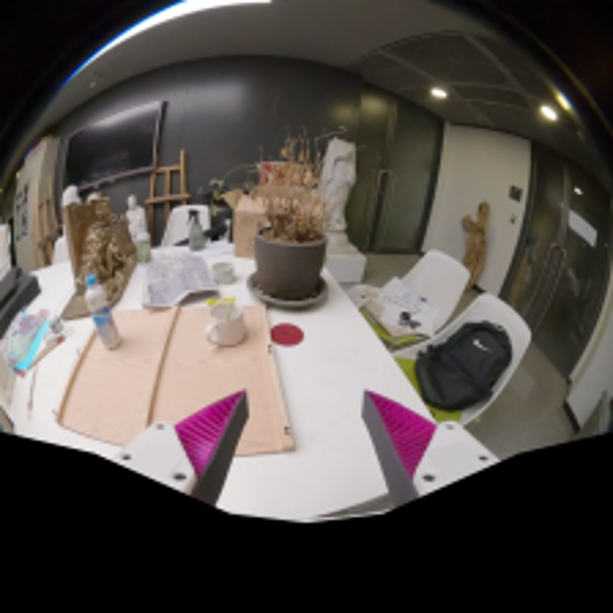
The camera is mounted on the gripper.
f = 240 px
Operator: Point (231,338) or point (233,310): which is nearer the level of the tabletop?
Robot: point (231,338)
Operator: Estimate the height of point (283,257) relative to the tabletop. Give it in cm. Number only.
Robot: 16.6
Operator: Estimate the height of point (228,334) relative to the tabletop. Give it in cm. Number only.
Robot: 4.3
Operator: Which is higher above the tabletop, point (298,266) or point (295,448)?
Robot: point (298,266)
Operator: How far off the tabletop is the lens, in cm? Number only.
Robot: 41.3
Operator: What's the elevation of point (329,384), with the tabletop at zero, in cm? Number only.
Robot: 0.0
